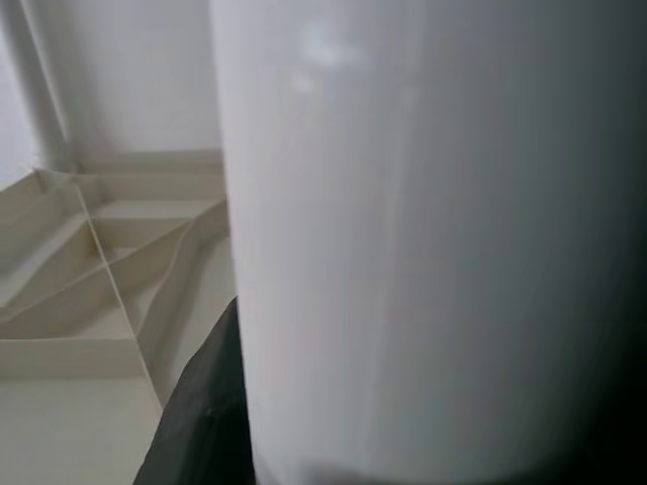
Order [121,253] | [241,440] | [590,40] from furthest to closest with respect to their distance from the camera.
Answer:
[121,253]
[241,440]
[590,40]

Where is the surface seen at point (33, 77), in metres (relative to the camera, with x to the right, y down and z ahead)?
(-0.341, -0.188, 0.481)

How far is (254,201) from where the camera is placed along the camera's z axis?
58 mm

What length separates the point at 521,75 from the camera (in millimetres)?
45

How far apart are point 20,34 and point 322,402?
1.892ft

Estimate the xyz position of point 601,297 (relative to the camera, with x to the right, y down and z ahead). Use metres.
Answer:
(0.037, 0.008, 0.054)

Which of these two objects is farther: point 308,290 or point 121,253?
point 121,253

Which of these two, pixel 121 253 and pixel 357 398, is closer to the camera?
pixel 357 398

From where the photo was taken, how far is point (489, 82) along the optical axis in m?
0.045

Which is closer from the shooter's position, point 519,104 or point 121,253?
point 519,104

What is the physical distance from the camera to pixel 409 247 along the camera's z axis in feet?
0.168

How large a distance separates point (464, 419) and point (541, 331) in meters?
0.017

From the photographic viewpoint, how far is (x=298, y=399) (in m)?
0.063

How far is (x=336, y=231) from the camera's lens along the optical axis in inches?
2.07

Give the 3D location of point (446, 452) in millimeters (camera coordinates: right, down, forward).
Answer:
(19, 33, 62)

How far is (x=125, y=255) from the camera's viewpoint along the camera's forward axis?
396 mm

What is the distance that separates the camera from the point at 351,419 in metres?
0.062

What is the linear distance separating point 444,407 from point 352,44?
5.1 centimetres

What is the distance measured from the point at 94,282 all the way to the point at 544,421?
384 millimetres

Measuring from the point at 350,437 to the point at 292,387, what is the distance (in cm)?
1.2

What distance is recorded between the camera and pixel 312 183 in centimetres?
5.2

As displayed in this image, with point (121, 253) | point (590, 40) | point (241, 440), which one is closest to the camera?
point (590, 40)
